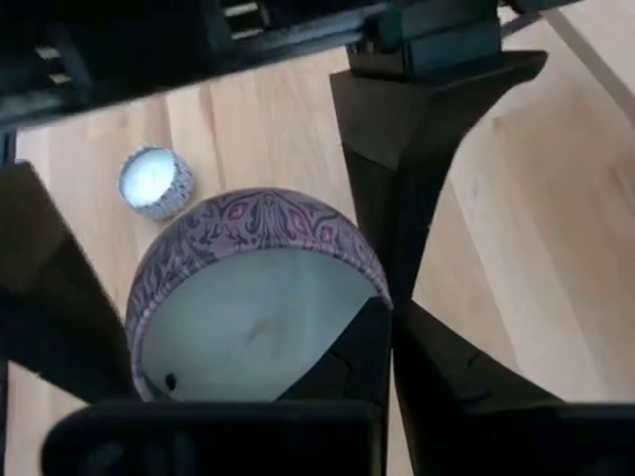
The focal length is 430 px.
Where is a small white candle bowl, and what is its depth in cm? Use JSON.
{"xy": [155, 176], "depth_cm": 36.5}
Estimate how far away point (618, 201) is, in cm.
30.6
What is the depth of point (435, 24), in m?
0.085
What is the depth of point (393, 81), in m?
0.092
